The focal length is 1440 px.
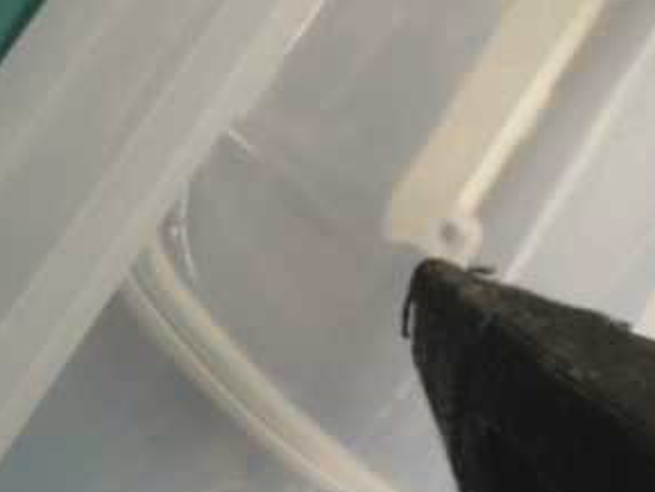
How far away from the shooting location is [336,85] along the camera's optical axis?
0.226 m

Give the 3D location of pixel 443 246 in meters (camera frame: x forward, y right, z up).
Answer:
(0.249, 0.019, 0.000)

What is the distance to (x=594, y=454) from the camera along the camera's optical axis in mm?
117

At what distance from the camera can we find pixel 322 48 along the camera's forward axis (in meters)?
0.223

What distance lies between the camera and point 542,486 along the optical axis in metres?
0.141

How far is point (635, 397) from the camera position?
0.383ft

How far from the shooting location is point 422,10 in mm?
233

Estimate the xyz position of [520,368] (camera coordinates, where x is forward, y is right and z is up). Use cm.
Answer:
(13.4, 1.7, -1.1)

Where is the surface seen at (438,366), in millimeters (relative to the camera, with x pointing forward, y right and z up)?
(162, 12, -13)

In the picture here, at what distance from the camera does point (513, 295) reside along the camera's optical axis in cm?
15.1

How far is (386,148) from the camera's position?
0.777 feet

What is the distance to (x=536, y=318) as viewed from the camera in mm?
140
